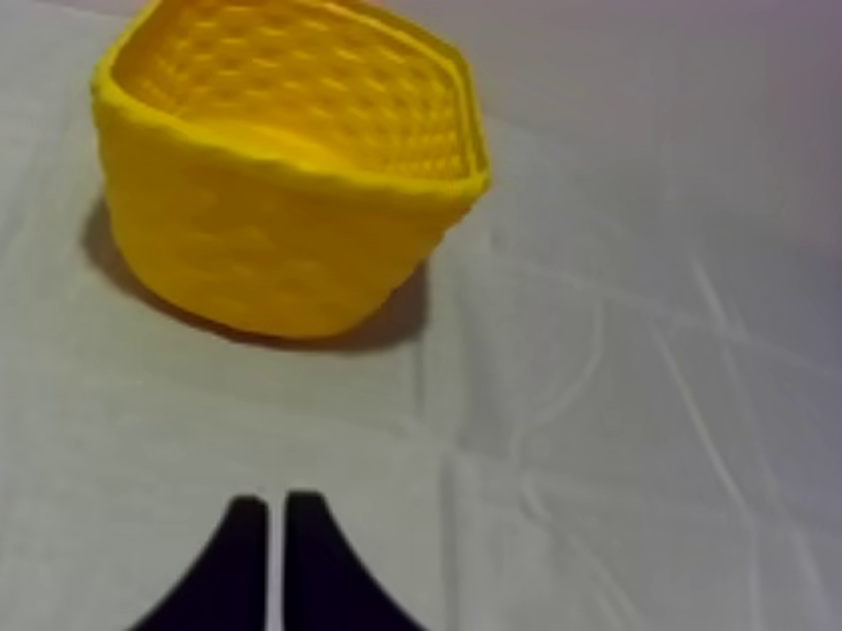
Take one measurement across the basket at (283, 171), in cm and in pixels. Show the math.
True span ≈ 17.3 cm
Opposite edges: (103, 170), (490, 170)
Span in pixels = 490 - 103 = 387 px
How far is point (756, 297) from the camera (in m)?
0.562
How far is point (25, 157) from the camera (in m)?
0.427
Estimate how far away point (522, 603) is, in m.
0.314
